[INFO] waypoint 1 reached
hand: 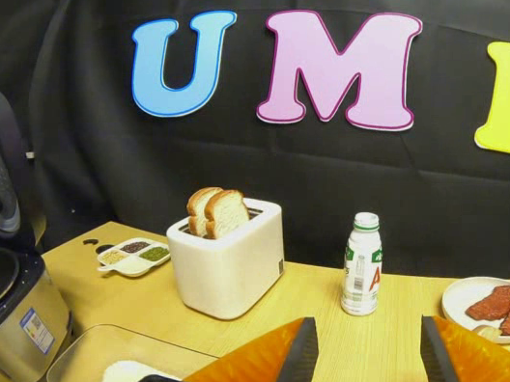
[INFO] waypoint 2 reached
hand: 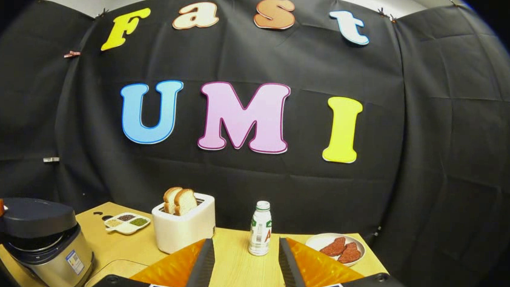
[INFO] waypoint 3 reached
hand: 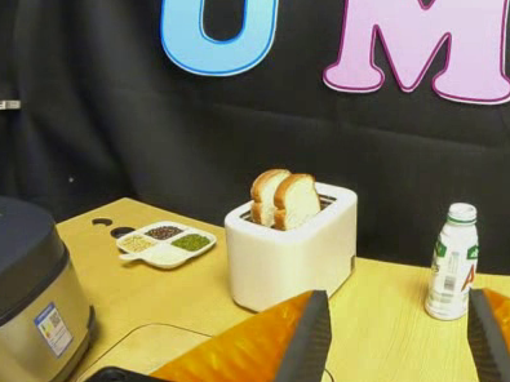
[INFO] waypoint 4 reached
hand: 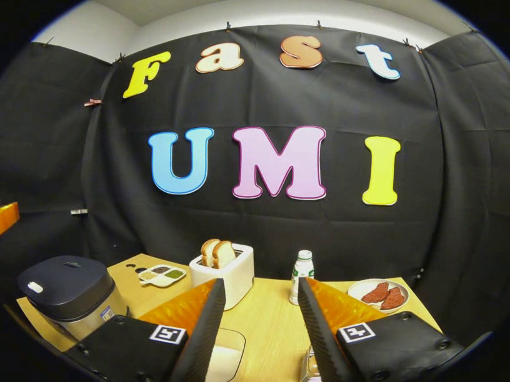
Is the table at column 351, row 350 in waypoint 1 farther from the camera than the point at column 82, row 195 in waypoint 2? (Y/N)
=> N
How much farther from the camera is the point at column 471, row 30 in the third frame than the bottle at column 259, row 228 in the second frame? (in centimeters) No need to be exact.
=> 11 cm
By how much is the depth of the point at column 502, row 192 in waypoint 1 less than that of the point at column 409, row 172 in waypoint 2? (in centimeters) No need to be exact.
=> 15 cm
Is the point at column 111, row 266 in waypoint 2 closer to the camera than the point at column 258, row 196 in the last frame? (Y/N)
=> Y
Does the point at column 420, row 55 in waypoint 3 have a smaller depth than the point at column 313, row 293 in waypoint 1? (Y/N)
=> N
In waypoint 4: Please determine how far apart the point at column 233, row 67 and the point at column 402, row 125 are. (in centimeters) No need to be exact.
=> 86 cm
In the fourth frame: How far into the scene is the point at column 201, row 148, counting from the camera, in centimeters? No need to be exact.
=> 84 cm
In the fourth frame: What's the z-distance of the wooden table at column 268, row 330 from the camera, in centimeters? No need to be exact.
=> 40 cm
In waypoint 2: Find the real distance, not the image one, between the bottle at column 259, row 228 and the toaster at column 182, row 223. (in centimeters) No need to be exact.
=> 22 cm
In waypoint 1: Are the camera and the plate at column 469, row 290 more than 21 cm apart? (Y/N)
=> Y
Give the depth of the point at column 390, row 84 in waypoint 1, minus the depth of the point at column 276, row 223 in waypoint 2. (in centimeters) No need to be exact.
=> -18 cm
